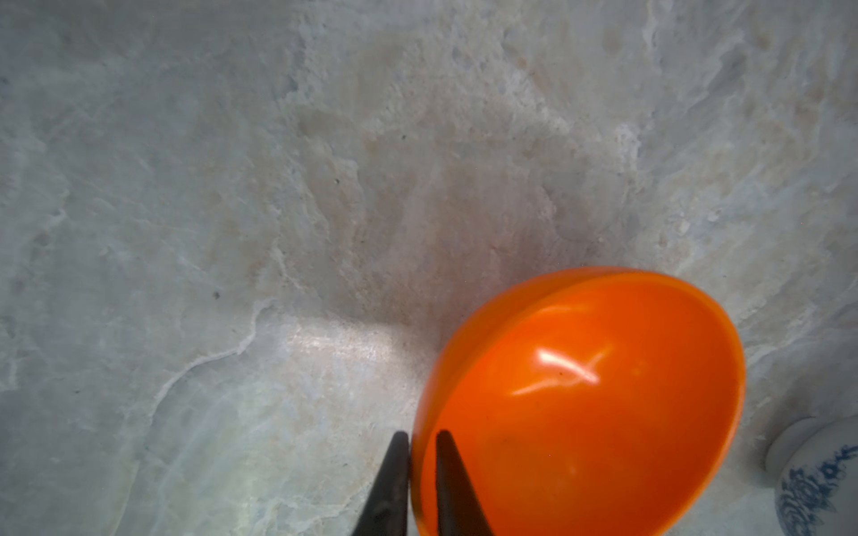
How much further along its pointing direction must the tool tip go to reach the level of the orange bowl at pixel column 580, row 398, in millimeters? Answer in JSON.
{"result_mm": 37}
How much left-right adjustment before the fingers are lined up with the orange bowl at pixel column 580, row 398, in millimeters? Answer in JSON. Positive means right.
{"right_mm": 73}
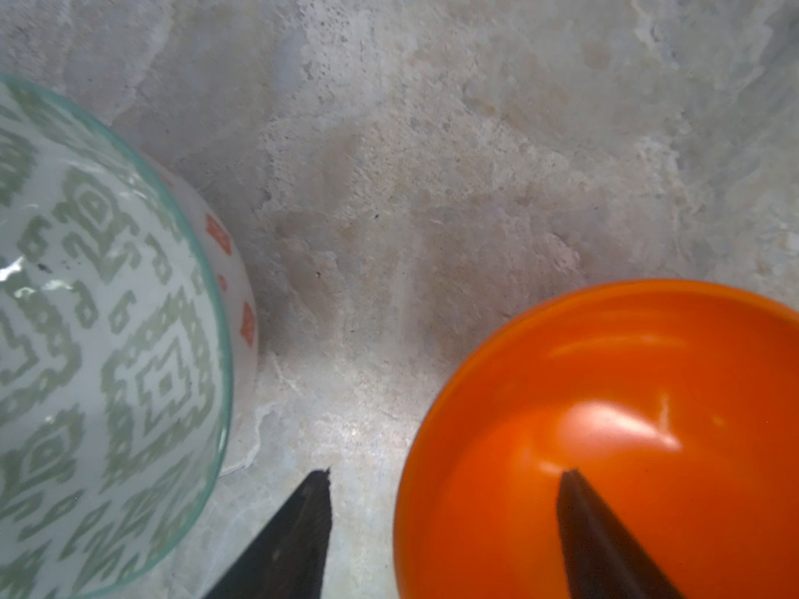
How much further along its pointing direction must the tool tip go to reach the level of the green-white bowl at pixel column 56, row 344, in millimeters? Answer in JSON.
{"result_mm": 49}
How much left-right adjustment before the fingers are lined up with the green-white bowl at pixel column 56, row 344, in millimeters? Answer in JSON. Use signs: + is right.
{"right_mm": -132}
